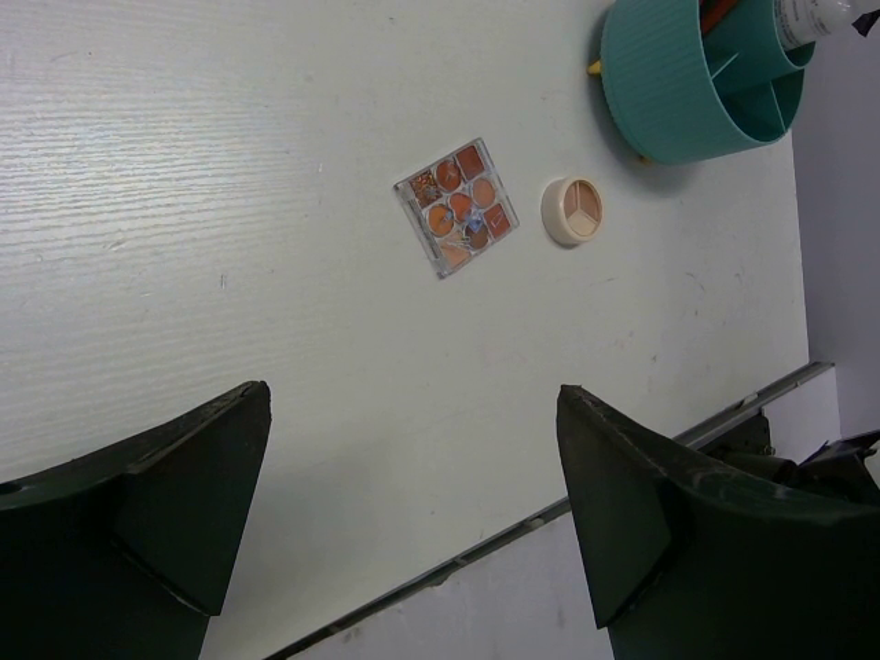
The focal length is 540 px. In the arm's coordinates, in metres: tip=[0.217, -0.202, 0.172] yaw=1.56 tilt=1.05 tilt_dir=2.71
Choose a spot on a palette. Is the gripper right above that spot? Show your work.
Palette: pixel (457, 208)
Going straight down, the gripper lands at: (241, 373)
Offset right in the image ≈ 0.131 m
Offset up in the image ≈ 0.104 m
Image right, in the arm's axes = (cos(yaw), sin(yaw)) = (cos(1.56), sin(1.56)) = (0.011, 1.000)
Image up, in the arm's axes = (-sin(yaw), cos(yaw)) = (-1.000, 0.011)
Move = offset right × image right + offset up × image up = 0.131 × (0.011, 1.000) + 0.104 × (-1.000, 0.011) = (-0.103, 0.132) m
Target = tip + move = (0.217, -0.202) + (-0.103, 0.132) = (0.114, -0.070) m
Distance to move = √((-0.103)² + 0.132²) = 0.167 m
Lined up (within 0.02 m)? 0.167 ≥ 0.02, so no
